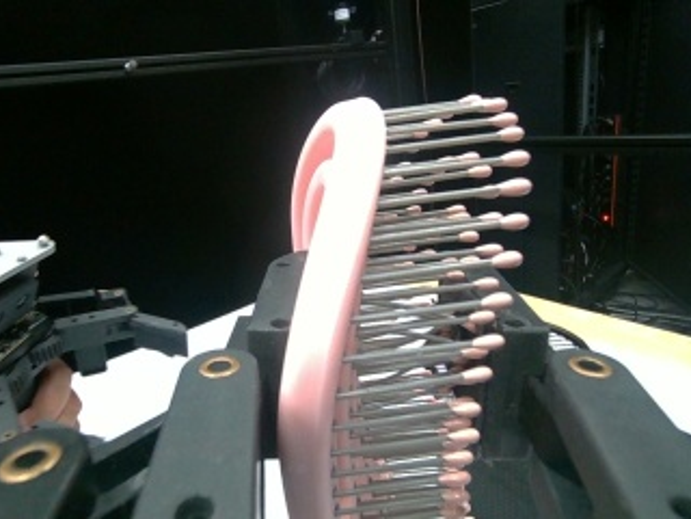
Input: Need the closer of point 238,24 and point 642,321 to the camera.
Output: Point 238,24.
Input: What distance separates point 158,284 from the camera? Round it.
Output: 120 cm.
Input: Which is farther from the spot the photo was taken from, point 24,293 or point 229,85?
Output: Point 229,85.
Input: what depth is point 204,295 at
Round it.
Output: 128 cm.
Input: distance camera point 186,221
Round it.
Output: 121 cm.
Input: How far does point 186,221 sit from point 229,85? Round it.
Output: 37 cm.
